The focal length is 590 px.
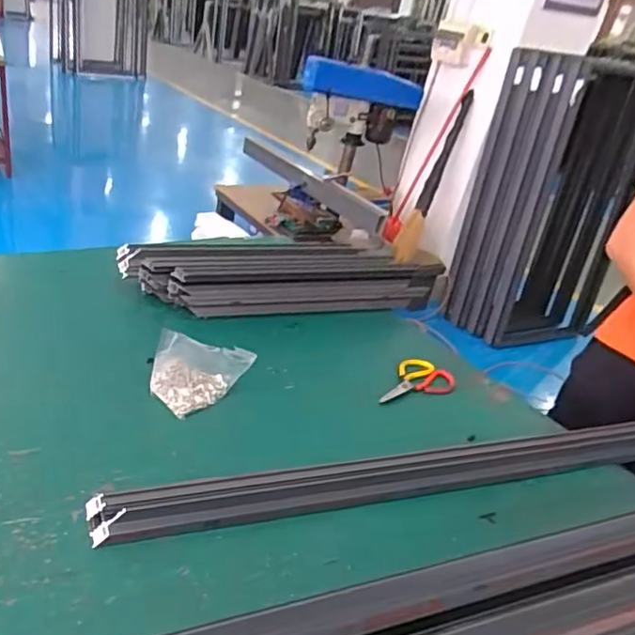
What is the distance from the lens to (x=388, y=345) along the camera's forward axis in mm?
1437

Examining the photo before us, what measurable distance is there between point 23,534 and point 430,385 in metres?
0.844

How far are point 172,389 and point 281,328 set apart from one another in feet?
1.341

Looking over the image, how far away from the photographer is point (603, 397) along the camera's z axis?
160.5 cm

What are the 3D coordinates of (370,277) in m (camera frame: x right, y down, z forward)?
(0.113, -0.089, 1.518)

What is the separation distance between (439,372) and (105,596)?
0.852 m

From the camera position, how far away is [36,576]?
66.0 centimetres

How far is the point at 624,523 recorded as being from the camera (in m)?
0.913

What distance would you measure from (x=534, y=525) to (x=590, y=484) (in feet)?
0.602

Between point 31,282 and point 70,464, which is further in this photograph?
point 31,282

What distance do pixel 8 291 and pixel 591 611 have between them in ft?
3.856

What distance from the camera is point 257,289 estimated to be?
137.9 centimetres

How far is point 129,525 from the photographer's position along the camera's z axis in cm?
73.8

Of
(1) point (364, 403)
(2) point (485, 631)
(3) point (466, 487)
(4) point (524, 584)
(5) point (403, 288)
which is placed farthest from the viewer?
(5) point (403, 288)

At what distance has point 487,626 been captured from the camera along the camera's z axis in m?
0.682

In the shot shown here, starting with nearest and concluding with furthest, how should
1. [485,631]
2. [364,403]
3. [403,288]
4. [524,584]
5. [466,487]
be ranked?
1. [485,631]
2. [524,584]
3. [466,487]
4. [364,403]
5. [403,288]

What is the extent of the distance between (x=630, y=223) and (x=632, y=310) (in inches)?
7.49

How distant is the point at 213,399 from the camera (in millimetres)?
1065

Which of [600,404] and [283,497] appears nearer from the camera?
[283,497]

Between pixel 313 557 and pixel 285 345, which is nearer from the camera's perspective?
pixel 313 557

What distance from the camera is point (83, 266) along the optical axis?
1.338 meters

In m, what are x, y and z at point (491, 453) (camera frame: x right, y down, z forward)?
(0.282, 0.236, 1.069)

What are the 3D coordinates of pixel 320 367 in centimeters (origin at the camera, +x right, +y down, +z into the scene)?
(-0.3, 10.9, 125.6)
